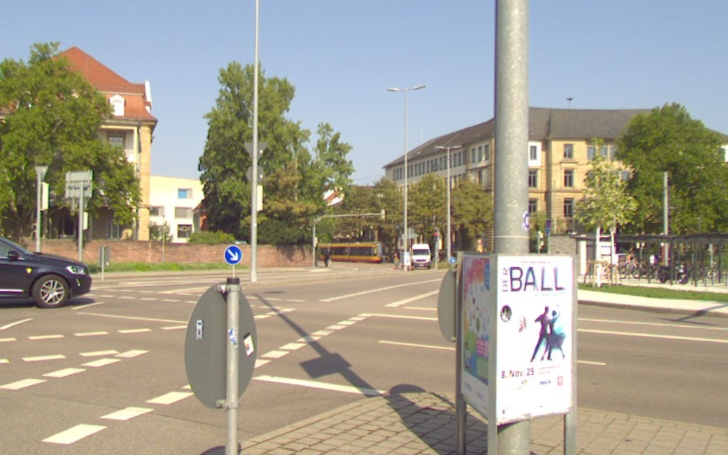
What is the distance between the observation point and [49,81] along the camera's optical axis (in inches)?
2409

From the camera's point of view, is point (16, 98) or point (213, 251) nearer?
point (16, 98)

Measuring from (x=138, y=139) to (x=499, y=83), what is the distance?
250 feet

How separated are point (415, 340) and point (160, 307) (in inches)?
282

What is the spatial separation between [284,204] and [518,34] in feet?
235

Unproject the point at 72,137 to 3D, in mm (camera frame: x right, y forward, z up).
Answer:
(-24439, 57576, 7383)

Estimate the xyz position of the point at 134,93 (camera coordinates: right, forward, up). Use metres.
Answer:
(-25.28, 76.35, 14.31)

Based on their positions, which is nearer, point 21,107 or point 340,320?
point 340,320

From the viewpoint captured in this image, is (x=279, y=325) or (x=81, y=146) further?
(x=81, y=146)

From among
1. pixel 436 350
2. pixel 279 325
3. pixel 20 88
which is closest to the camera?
pixel 436 350

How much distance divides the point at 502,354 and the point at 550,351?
746 millimetres

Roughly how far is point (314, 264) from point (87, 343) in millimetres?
61350

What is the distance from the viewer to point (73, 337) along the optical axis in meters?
10.4

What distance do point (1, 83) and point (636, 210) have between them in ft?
164

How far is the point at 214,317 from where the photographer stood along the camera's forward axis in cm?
1363

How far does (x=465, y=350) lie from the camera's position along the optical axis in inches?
396

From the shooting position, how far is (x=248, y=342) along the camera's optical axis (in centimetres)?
1034

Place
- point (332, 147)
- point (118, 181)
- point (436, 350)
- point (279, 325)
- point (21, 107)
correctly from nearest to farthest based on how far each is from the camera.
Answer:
point (436, 350)
point (279, 325)
point (118, 181)
point (21, 107)
point (332, 147)

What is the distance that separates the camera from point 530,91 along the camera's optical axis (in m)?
4.11

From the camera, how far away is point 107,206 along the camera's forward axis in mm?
71113

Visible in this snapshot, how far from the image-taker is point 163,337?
34.8 feet

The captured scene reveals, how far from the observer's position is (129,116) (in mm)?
75262

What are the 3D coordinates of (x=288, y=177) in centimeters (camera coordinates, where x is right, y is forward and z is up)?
(-808, 7534, 510)
